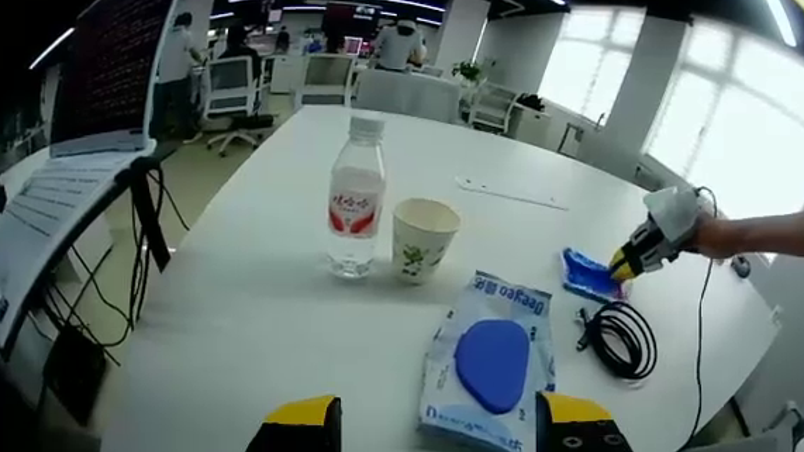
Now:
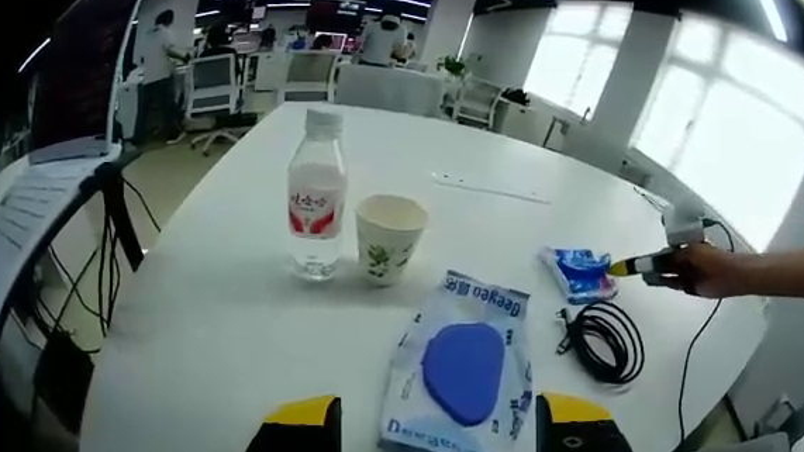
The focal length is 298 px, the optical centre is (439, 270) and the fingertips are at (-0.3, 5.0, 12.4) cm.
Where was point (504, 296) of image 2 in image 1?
[529, 295]
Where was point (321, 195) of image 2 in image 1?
[363, 197]
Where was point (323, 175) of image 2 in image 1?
[363, 178]
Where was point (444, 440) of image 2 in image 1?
[477, 425]
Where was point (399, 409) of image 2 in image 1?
[435, 397]
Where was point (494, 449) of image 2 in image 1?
[521, 436]
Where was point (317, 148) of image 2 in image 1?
[360, 153]
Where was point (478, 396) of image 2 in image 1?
[506, 387]
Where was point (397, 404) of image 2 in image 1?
[433, 392]
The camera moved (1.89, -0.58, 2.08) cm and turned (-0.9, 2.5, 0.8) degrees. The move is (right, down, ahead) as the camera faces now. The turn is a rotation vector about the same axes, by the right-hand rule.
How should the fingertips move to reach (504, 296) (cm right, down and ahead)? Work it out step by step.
Same point in image 1: (529, 295)
Lens distortion: too large to triangulate
Depth ~ 32.5 cm
Right of the camera = (x - centre x) * depth / focal length = (504 - 439) * 32.5 / 298 = 7.1 cm
Down from the camera = (y - centre y) * depth / focal length = (296 - 270) * 32.5 / 298 = 2.8 cm
Offset = (right, down, depth) - fingertips = (7.1, 2.8, 32.5) - (-0.3, 5.0, 12.4) = (7.4, -2.2, 20.1) cm
Is that point where the fingertips would close? no
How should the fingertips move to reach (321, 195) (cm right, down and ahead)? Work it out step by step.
Same point in image 1: (363, 197)
Lens distortion: too large to triangulate
Depth ~ 23.4 cm
Right of the camera ~ -10.1 cm
Down from the camera ~ -6.4 cm
Offset = (right, down, depth) - fingertips = (-10.1, -6.4, 23.4) - (-0.3, 5.0, 12.4) = (-9.8, -11.4, 11.0) cm
Is that point where the fingertips would close? no
